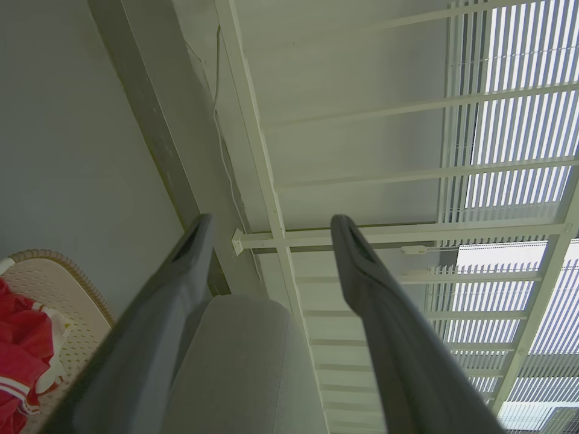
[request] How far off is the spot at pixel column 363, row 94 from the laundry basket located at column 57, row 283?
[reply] roughly 35.4 in
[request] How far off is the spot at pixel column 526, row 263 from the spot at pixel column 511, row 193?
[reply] roughly 10.5 in
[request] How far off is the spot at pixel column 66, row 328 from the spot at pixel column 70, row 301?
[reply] roughly 2.0 in
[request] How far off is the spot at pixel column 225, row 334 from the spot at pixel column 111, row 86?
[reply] roughly 23.4 in
